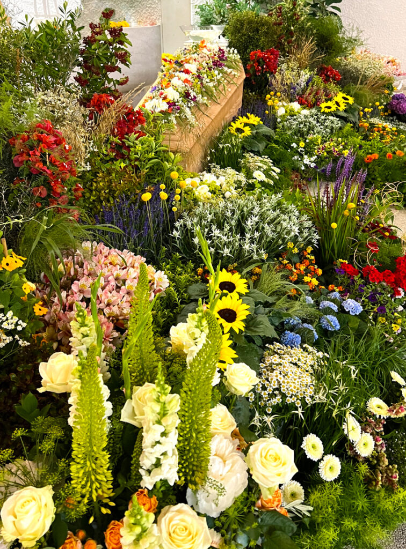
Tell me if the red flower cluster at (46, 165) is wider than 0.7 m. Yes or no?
No

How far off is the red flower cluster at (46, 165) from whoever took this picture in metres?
3.16

